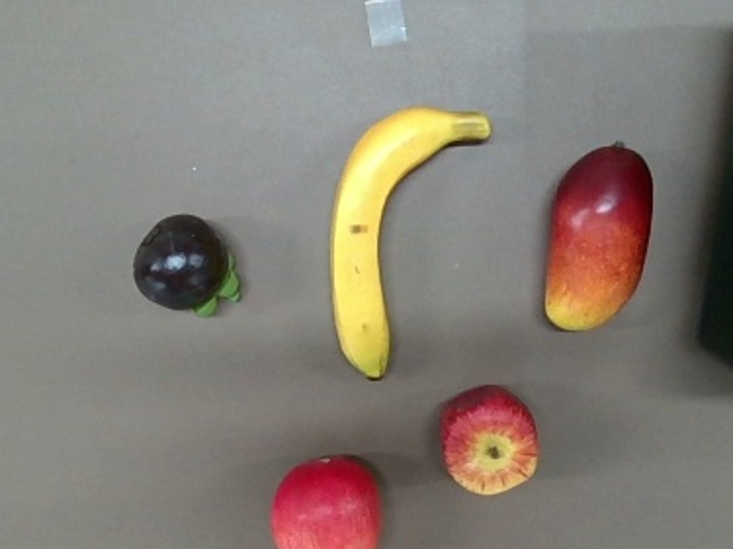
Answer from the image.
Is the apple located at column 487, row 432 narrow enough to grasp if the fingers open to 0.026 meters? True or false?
False.
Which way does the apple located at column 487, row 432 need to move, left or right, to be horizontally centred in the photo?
Left.
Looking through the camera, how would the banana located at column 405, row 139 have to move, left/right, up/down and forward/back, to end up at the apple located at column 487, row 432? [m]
0.052 meters to the right, 0.186 meters down, 0.004 meters forward.
